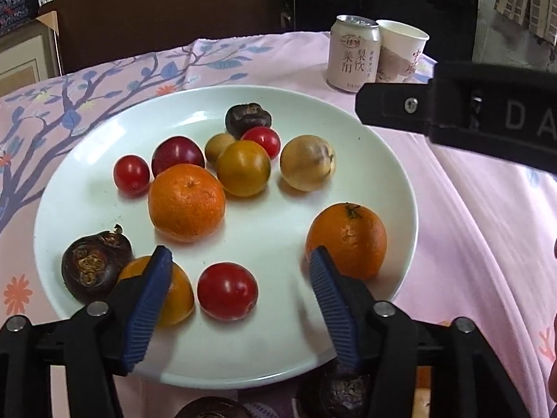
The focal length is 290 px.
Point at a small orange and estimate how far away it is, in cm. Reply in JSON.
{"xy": [185, 200], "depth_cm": 15.7}
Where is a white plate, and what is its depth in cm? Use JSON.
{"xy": [282, 339], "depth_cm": 13.0}
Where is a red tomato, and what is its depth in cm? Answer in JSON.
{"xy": [227, 288], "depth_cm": 12.8}
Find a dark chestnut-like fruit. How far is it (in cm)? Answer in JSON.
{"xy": [92, 264], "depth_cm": 13.7}
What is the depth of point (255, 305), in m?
0.148
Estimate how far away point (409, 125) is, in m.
0.091
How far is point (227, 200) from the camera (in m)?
0.205
